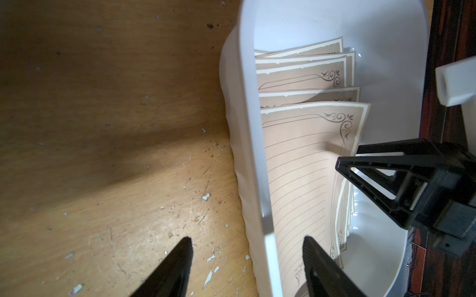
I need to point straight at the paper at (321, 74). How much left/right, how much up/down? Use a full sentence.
The in-plane displacement between the gripper axis and the paper at (321, 74) amounts to 8.9 cm right and 7.4 cm up.
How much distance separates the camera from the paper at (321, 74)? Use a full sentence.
Measured from the camera, the paper at (321, 74) is 19.2 cm away.
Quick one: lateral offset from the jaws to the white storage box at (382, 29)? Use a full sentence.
Seen from the wrist camera, the white storage box at (382, 29) is offset from the fingertips by 14.6 cm right.
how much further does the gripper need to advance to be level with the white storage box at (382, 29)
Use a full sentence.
To be level with the white storage box at (382, 29), the gripper must still advance 14.8 cm.
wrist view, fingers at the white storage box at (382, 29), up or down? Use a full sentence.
In the gripper's camera frame, the direction toward the white storage box at (382, 29) is up.
